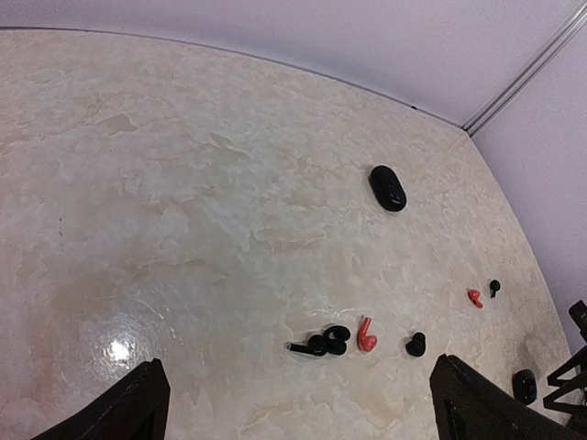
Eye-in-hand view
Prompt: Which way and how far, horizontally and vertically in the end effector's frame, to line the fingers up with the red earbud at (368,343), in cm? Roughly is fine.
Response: right by 6 centimeters, down by 13 centimeters

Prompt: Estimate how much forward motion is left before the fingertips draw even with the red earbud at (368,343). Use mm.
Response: about 132 millimeters

